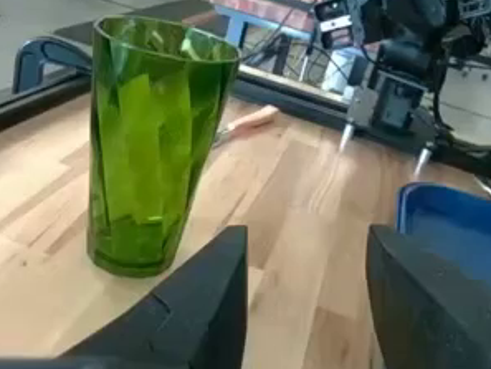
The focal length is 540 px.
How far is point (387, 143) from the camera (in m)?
0.74
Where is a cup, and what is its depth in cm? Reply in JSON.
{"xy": [164, 63], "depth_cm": 29.3}
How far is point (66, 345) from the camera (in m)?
0.30
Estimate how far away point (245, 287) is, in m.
0.09
